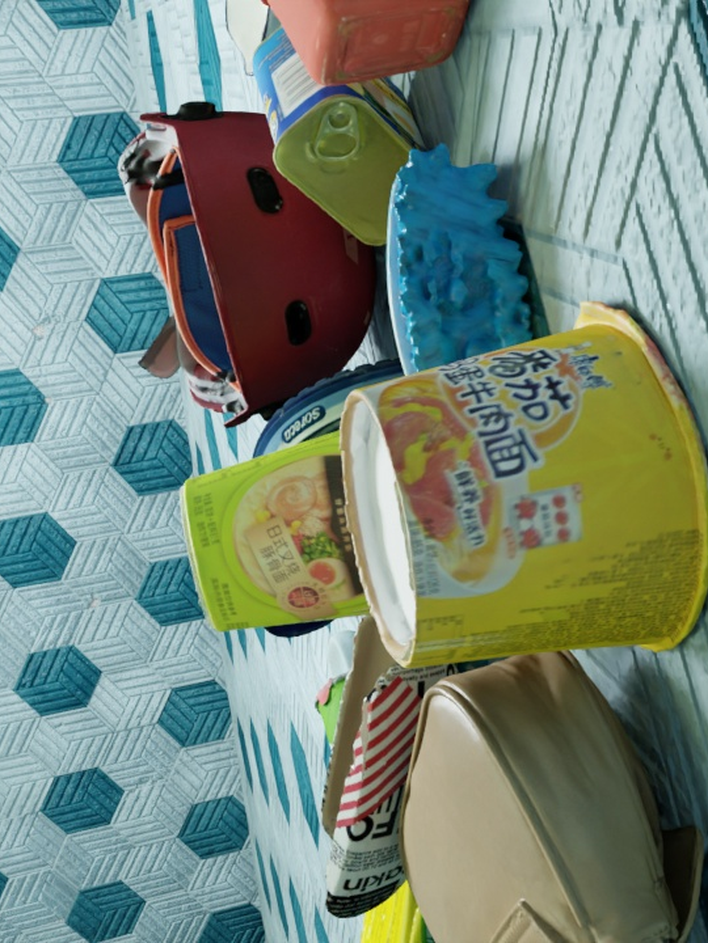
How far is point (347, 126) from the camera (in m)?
0.615
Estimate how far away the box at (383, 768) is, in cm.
65.0
